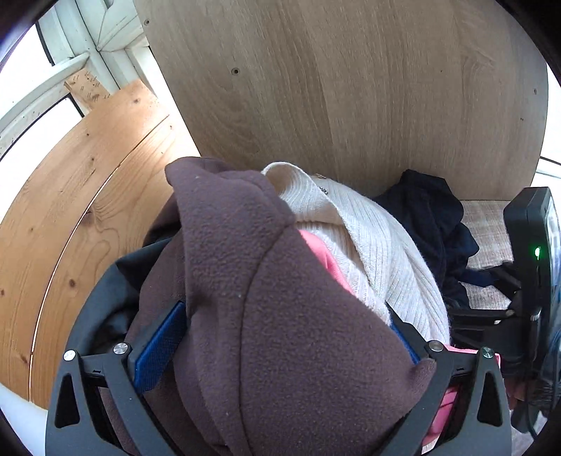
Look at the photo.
> is the surface at x=208, y=55 further away than 8 cm from cam
Yes or no?
Yes.
> Let me know the depth of the surface at x=267, y=77. No need to be exact.
17 cm.
> How much distance separates the camera from the upright pale wood board at x=350, y=87? No need to be exact.
16 cm.
> What's the depth to the surface at x=421, y=175? No need to be exact.
21 cm.
> Estimate the camera's range to the surface at x=141, y=222. No need to be exact.
22 cm.
> Depth reading at the surface at x=455, y=169? No need to be exact.
19 cm.
> Find the distance between the surface at x=191, y=129 and the camera. No need to be exact.
23 cm.
> How far back from the lens is the surface at x=333, y=151? No need to be exact.
23 cm.
